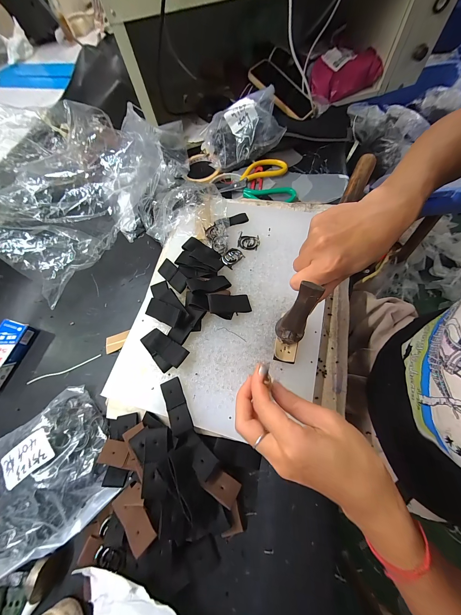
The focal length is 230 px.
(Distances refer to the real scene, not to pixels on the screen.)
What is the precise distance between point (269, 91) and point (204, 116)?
7.11 inches

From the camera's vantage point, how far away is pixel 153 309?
1.056 feet

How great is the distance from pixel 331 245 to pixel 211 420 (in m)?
0.233

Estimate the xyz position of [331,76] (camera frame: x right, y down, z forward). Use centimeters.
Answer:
(23.2, -53.0, 52.9)

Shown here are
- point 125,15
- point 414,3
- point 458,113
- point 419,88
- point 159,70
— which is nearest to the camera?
point 458,113

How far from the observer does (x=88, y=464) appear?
28.2 cm

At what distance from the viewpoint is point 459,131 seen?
249mm

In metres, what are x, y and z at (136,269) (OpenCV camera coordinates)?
(-0.176, -0.072, 0.434)

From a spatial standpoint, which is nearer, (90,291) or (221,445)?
(221,445)

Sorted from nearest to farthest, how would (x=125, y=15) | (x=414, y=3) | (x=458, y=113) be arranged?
(x=458, y=113), (x=125, y=15), (x=414, y=3)

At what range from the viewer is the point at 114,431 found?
0.953 ft

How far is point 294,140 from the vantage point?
499 millimetres

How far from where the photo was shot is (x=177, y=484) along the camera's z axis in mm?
234

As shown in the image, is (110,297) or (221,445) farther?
(110,297)

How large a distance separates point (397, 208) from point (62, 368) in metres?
0.482

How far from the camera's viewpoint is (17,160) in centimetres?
44.8

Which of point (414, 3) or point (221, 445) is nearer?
point (221, 445)

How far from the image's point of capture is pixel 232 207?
1.305 feet

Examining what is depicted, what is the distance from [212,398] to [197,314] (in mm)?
109

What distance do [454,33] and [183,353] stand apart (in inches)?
57.80

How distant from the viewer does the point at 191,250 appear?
0.355 m

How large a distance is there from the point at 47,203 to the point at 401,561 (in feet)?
1.775

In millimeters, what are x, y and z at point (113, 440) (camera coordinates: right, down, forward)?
(-143, 163, 282)
